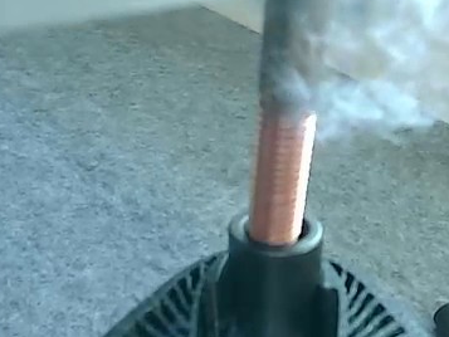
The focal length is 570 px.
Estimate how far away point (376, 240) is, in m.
0.362
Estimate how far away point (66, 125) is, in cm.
42.0
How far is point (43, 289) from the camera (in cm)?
28.6
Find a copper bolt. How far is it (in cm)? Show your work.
Location: (284, 145)
Endpoints: (274, 245), (288, 113)
Size in the image = √((288 − 274)² + (245 − 113)²) = 133 px
Real size ≈ 2.5 cm
Depth = focal length × real size / size in the image = 570 × 2.5 / 133 = 10.7 cm
